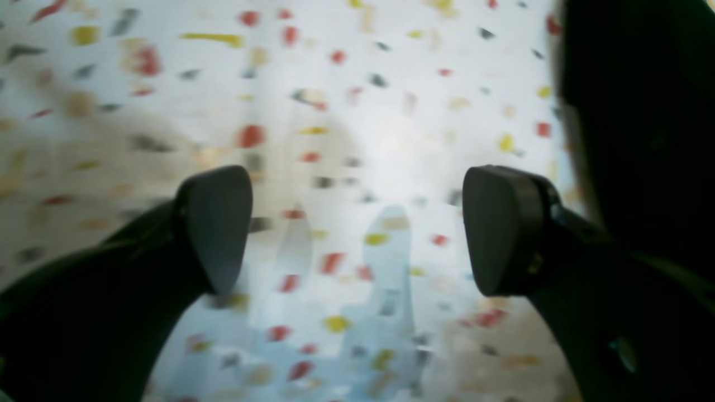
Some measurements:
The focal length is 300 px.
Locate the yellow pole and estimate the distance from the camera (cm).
I can't answer that: there isn't a yellow pole in the photo.

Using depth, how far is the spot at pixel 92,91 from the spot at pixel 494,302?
24.0 cm

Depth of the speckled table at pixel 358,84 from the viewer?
16.6 cm

